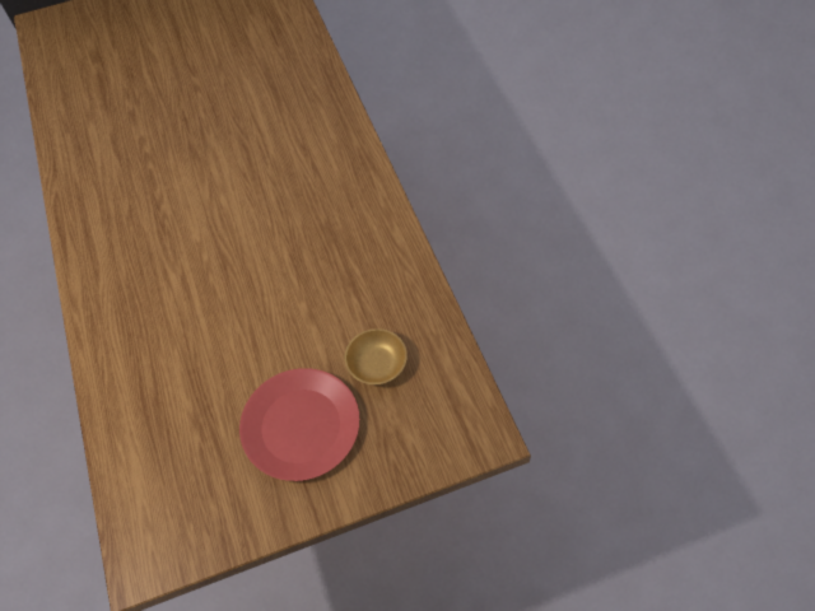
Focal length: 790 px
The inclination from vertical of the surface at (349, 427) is 67 deg.
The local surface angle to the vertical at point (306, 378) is 67 deg.
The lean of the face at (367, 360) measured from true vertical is 88 deg.
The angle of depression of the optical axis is 59 deg.
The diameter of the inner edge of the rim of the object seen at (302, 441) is 17 centimeters.
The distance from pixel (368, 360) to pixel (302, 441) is 15 centimeters.
